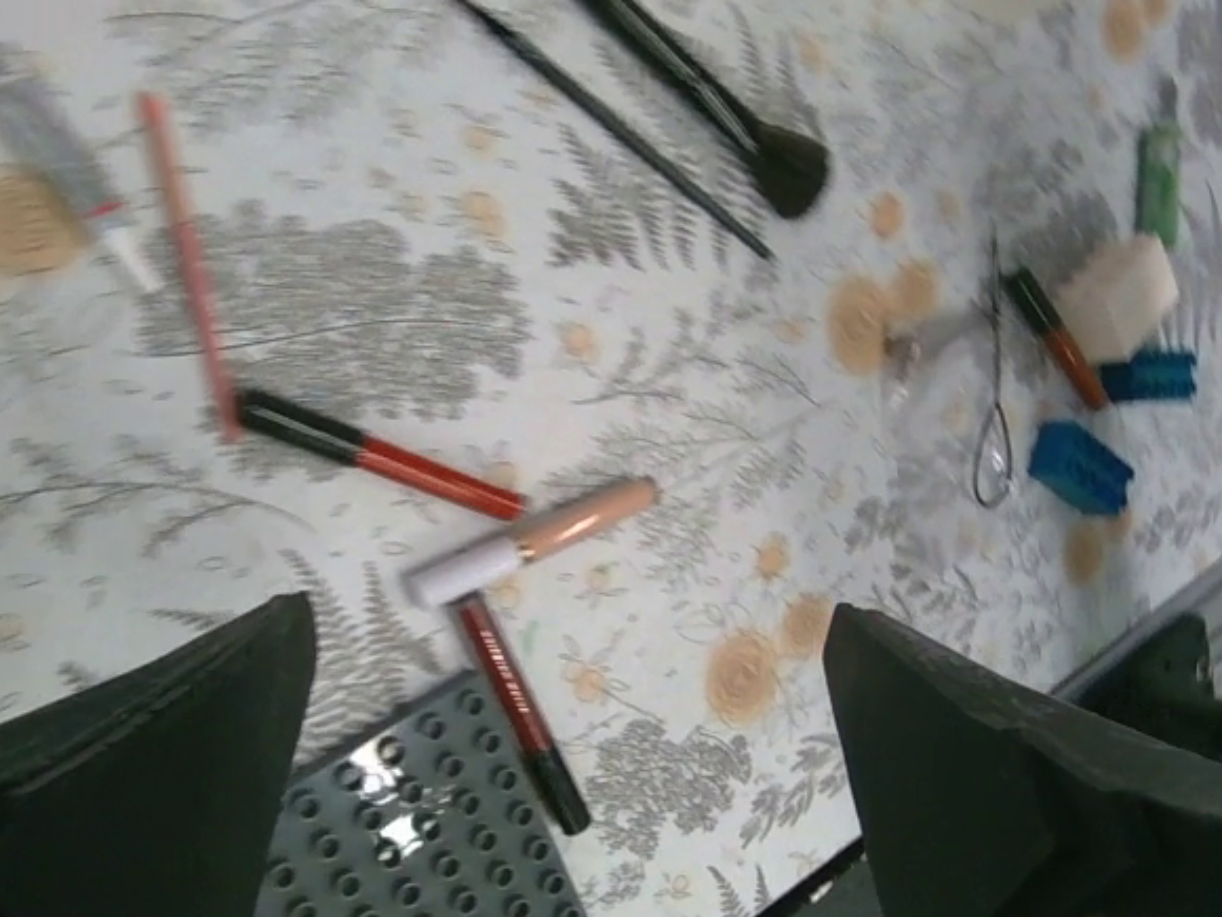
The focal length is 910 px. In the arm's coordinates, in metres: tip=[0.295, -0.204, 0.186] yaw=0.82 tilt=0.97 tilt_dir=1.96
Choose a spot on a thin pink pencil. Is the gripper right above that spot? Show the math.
Thin pink pencil: at (154, 114)
Spot straight below the gripper: (300, 563)
Offset right in the image ≈ -0.044 m
Offset up in the image ≈ 0.137 m
Image right, in the arm's axes = (cos(yaw), sin(yaw)) = (cos(0.82), sin(0.82)) = (0.682, 0.731)
Image up, in the arm's axes = (-sin(yaw), cos(yaw)) = (-0.731, 0.682)
Move = offset right × image right + offset up × image up = -0.044 × (0.682, 0.731) + 0.137 × (-0.731, 0.682) = (-0.130, 0.061) m
New position = tip + move = (0.295, -0.204) + (-0.130, 0.061) = (0.165, -0.143) m
Length of the move = √((-0.130)² + 0.061²) = 0.144 m
Lined up (within 0.02 m)? 0.144 ≥ 0.02, so no
